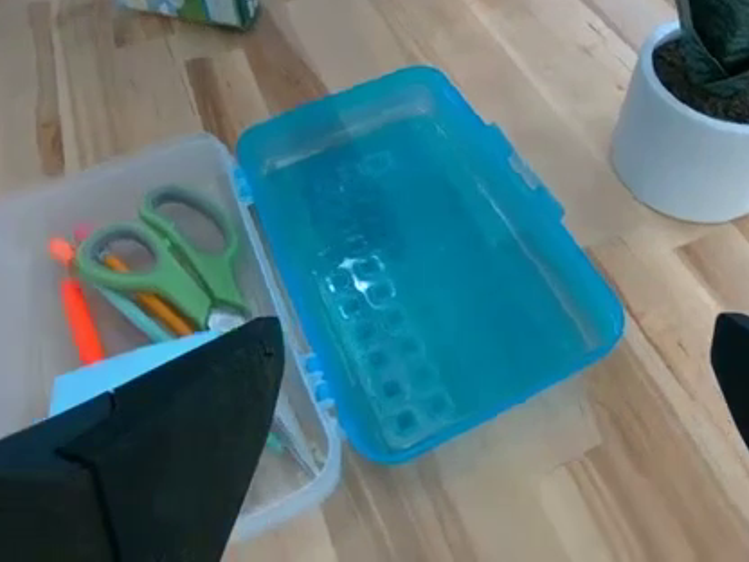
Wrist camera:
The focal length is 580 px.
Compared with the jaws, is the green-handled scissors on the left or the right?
Left.
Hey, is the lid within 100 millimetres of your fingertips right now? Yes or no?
No.
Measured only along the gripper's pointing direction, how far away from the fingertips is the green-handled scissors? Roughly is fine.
181 millimetres.
